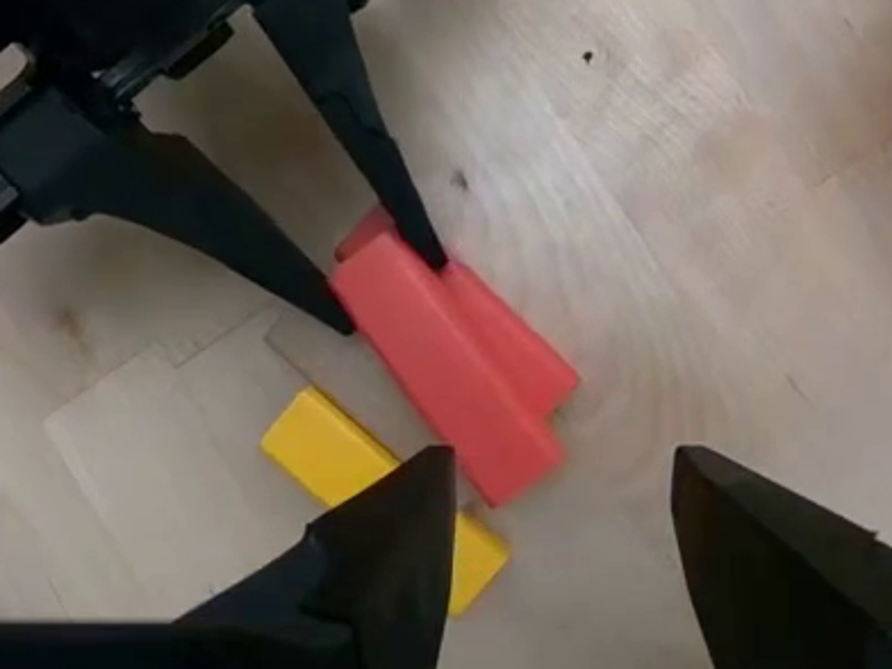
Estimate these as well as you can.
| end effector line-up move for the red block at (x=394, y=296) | left by 39 millimetres / up by 1 millimetre |
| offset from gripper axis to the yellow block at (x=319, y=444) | left by 61 millimetres / down by 40 millimetres |
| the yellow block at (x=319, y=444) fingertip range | 111 millimetres |
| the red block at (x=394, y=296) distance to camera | 190 millimetres |
